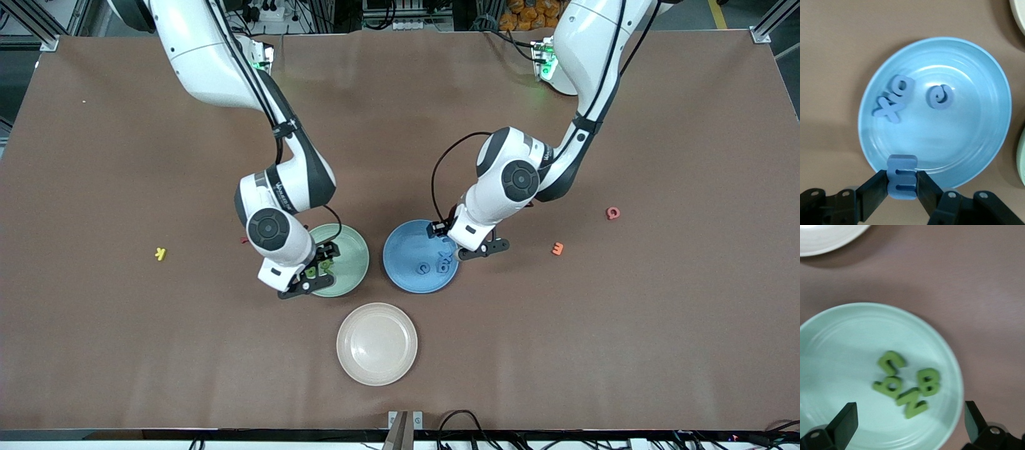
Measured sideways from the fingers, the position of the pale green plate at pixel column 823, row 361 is 10.4 cm left.
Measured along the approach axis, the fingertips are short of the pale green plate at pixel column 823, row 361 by 5.0 cm.
